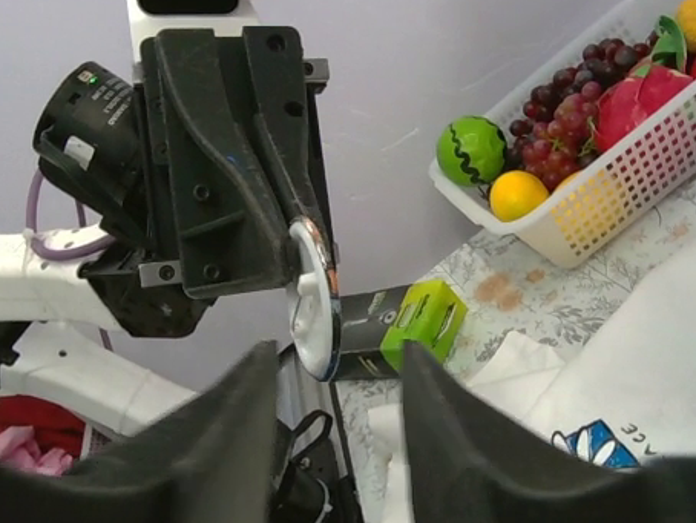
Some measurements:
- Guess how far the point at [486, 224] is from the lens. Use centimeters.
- 58.4 centimeters
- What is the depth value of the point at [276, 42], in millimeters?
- 236 millimeters
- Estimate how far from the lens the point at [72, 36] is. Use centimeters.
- 67.3 centimeters
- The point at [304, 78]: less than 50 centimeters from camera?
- yep
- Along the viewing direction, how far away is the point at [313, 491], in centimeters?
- 58.2 centimeters
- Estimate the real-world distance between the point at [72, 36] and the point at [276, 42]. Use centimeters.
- 54.5 centimeters
